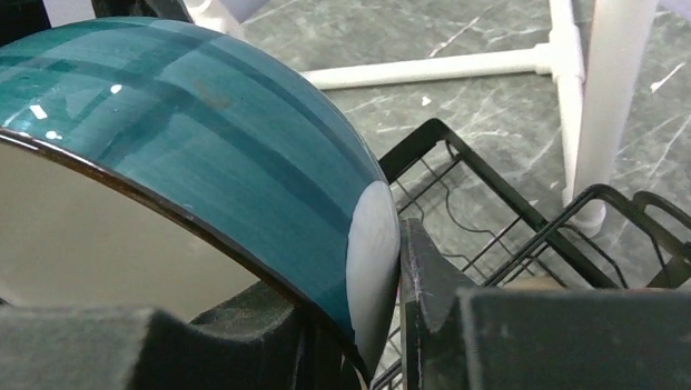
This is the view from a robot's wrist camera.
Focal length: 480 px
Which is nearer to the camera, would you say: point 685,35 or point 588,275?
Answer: Point 588,275.
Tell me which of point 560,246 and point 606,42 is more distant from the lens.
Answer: Point 560,246.
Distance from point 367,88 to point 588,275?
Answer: 34.5 centimetres.
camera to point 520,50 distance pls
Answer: 52.4 centimetres.
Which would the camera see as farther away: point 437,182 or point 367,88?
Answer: Point 367,88.
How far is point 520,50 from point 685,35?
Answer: 18.2 centimetres.
